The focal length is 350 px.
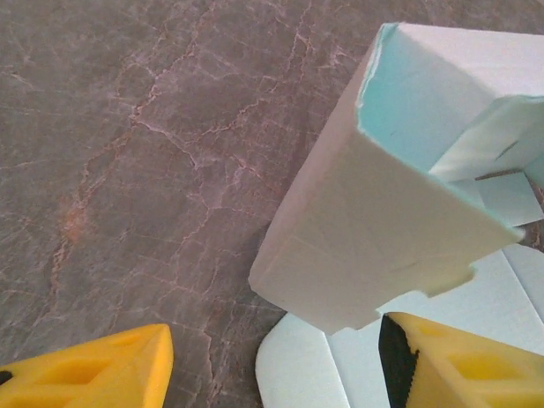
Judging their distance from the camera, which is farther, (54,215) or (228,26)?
(228,26)

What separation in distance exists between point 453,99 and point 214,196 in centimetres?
12.0

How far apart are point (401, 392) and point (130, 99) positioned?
0.178 metres

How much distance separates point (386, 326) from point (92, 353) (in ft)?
0.222

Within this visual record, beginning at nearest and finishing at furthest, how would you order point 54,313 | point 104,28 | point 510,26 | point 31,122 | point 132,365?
point 132,365 < point 54,313 < point 31,122 < point 104,28 < point 510,26

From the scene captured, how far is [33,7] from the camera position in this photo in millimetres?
189

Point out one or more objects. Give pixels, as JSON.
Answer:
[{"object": "raised wall", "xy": [372, 212]}]

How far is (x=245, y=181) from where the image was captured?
183 mm

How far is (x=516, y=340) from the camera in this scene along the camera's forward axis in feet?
0.637

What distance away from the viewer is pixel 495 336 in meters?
0.191

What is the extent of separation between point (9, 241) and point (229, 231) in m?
0.090

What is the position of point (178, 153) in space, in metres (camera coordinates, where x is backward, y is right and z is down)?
(-0.178, -0.048, -0.026)

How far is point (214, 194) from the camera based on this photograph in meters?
0.174

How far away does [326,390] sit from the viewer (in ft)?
0.491

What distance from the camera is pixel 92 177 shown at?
15.8cm

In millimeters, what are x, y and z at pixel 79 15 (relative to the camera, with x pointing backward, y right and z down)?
(-197, -111, -109)

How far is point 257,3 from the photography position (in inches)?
9.99

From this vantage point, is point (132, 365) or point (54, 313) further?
point (54, 313)
